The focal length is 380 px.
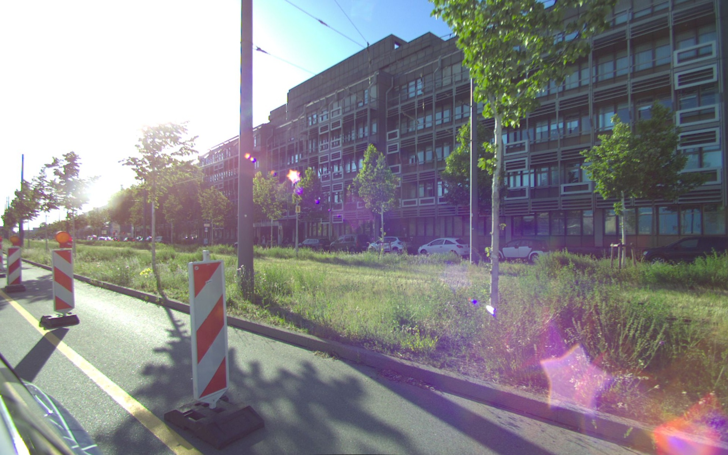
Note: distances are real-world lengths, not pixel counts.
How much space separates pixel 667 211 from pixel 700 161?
6.77 meters

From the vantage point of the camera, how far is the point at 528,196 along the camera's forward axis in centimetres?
3338

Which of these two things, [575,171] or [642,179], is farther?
[575,171]

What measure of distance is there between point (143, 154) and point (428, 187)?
34281mm

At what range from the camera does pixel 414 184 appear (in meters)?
44.3

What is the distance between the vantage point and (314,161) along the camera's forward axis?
52509 mm

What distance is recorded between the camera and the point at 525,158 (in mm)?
33647

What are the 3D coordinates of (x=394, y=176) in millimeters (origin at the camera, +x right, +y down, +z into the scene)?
(2003, -2675, 20726)

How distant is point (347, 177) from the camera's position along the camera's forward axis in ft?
162

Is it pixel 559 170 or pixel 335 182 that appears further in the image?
pixel 335 182

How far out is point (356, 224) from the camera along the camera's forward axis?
1890 inches

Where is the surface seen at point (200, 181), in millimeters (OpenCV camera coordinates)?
(-33182, -9098, 79721)

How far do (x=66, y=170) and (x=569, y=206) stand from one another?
115 ft

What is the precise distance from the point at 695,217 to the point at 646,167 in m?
24.6

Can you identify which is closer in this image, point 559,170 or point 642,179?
point 642,179

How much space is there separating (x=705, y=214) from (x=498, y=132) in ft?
98.7

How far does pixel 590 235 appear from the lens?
30614 mm

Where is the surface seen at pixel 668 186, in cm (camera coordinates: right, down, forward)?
(1748, -217, 2131)

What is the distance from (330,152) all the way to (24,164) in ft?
110

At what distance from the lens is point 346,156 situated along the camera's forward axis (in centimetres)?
4976

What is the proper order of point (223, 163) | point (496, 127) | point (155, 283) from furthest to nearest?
point (223, 163) → point (155, 283) → point (496, 127)

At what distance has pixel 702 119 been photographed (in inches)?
983

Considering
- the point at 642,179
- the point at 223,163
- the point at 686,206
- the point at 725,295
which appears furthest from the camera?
the point at 223,163
